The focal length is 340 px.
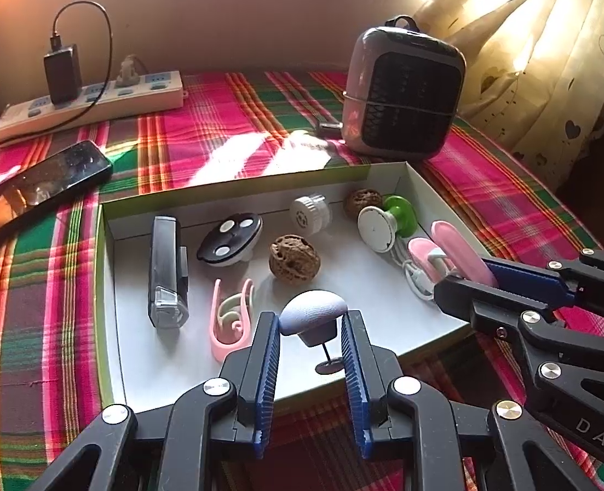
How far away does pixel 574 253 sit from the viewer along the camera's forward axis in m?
0.287

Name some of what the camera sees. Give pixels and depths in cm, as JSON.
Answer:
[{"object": "power strip", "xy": [114, 105], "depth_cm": 32.3}, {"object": "shallow white box", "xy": [114, 302], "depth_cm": 18.1}, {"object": "small grey heater", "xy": [402, 88], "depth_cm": 27.8}, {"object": "black bike light", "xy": [166, 269], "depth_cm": 17.5}, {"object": "phone", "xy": [35, 198], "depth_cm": 21.6}, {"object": "pink clip", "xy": [229, 321], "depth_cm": 17.8}]

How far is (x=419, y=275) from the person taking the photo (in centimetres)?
21.8

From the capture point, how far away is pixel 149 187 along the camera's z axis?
0.258 metres

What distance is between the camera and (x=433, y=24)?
45.1 centimetres

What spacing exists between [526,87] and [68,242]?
2.753 feet

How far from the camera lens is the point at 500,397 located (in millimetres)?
174

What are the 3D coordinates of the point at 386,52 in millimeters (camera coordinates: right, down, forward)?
(73, -168, 254)

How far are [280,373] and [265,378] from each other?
93mm

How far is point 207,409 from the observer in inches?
2.80

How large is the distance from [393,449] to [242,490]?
105 millimetres

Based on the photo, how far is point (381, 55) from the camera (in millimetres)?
256

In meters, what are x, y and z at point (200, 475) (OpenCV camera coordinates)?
(-0.019, 0.044, 0.051)

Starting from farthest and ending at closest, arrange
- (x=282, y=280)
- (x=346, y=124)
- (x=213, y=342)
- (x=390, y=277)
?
(x=346, y=124), (x=390, y=277), (x=282, y=280), (x=213, y=342)

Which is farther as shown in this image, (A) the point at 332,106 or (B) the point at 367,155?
(A) the point at 332,106

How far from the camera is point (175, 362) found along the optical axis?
0.542 feet

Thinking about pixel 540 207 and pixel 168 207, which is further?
pixel 540 207

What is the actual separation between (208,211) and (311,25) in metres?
0.419
